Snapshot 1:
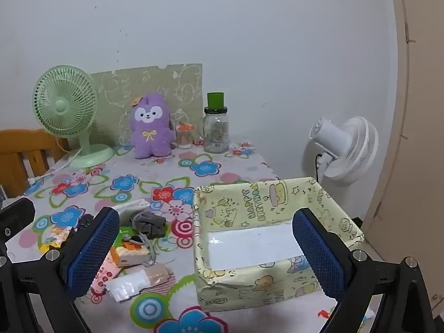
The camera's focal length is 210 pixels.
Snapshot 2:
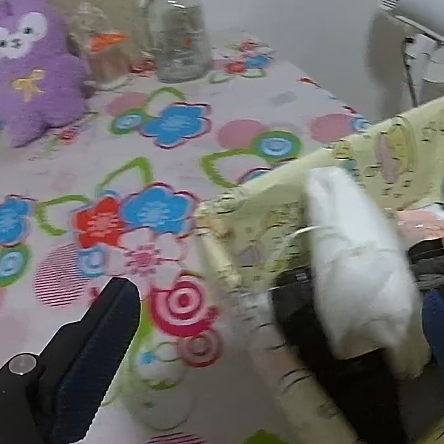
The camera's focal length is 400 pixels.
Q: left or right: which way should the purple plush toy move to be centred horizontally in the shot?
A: right
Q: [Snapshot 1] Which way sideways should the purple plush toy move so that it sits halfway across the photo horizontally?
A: right
